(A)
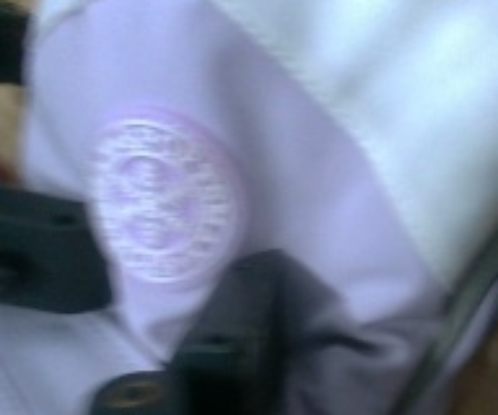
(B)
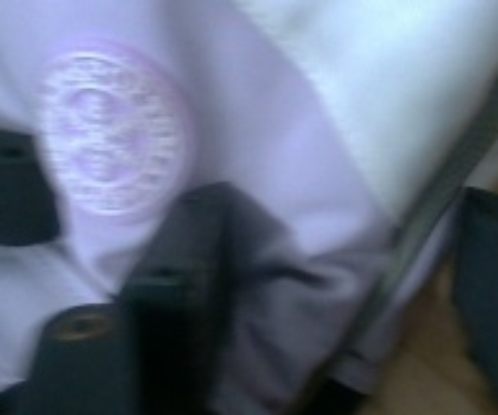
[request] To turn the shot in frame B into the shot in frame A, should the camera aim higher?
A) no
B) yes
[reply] B
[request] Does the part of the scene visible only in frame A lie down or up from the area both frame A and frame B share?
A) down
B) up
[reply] B
